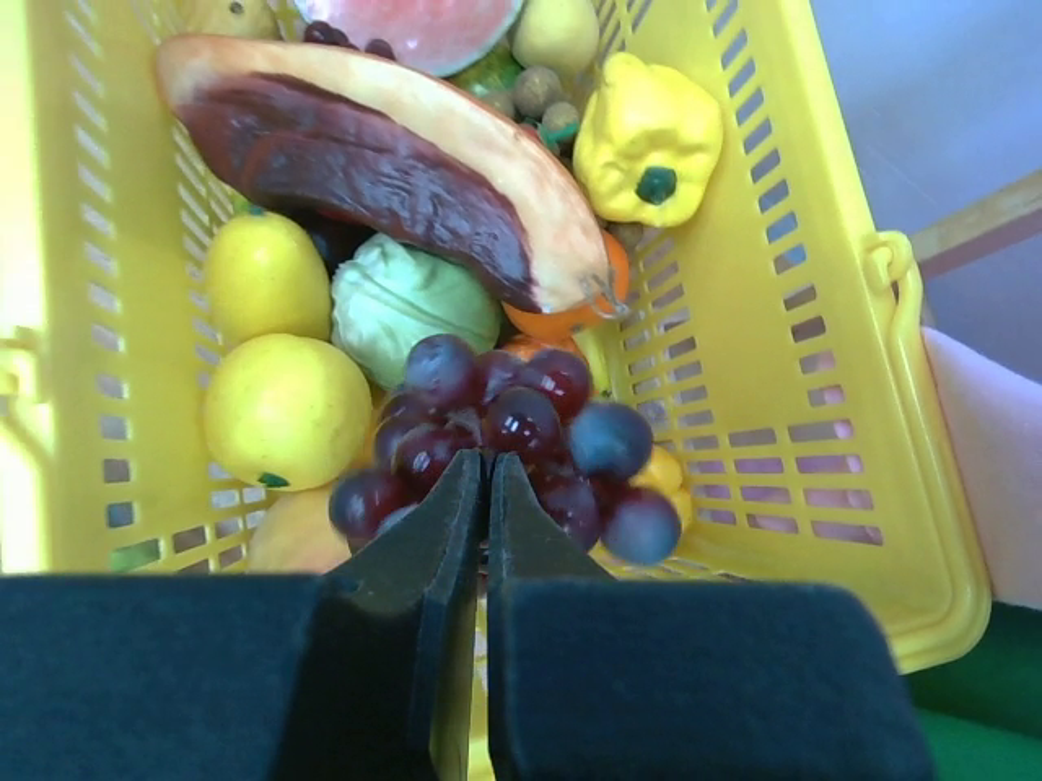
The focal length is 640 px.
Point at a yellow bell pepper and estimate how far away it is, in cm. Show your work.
Position in the image: (645, 140)
Edges: (621, 222), (674, 68)
Apparent span = √((674 - 621)² + (222 - 68)²) = 163 px
Actual span ≈ 7.9 cm
Depth = focal length × actual span / apparent span = 640 × 7.9 / 163 = 31.0 cm
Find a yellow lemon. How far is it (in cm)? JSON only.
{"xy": [285, 407], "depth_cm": 29.0}
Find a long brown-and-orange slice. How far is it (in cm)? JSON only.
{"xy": [375, 155], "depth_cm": 31.4}
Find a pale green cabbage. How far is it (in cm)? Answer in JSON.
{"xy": [407, 303], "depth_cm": 33.1}
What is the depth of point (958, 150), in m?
0.399
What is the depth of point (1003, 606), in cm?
23.5
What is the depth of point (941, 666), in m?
0.234
